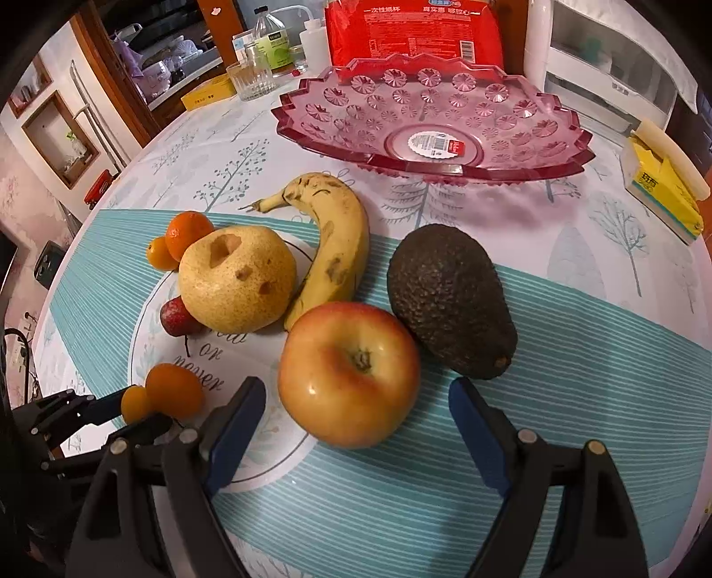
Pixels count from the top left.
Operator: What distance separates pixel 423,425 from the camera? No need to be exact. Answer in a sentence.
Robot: It's about 13 cm away.
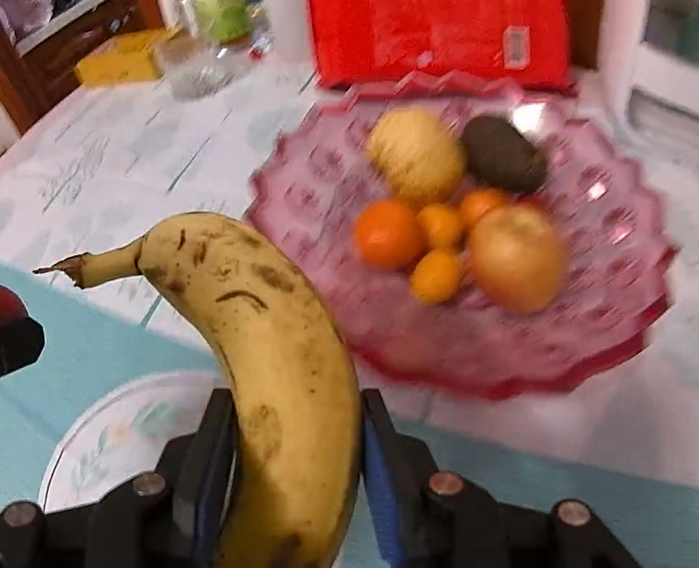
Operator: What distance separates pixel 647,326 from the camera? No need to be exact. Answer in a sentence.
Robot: It's about 19 cm away.
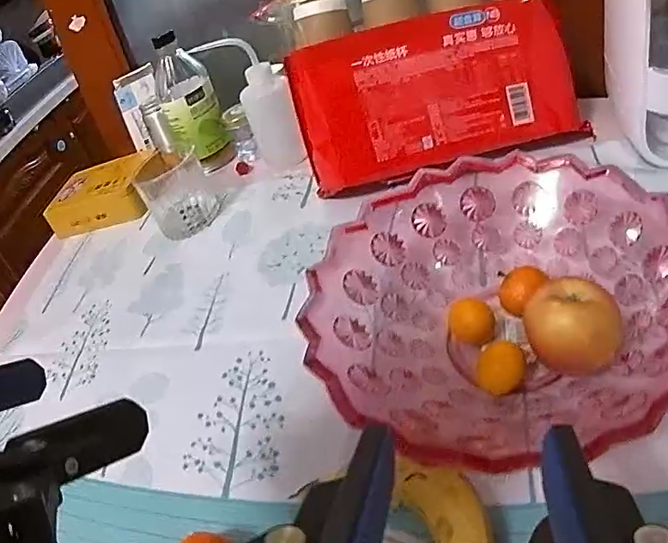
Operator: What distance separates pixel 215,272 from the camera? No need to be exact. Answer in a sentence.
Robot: It's about 53 cm away.
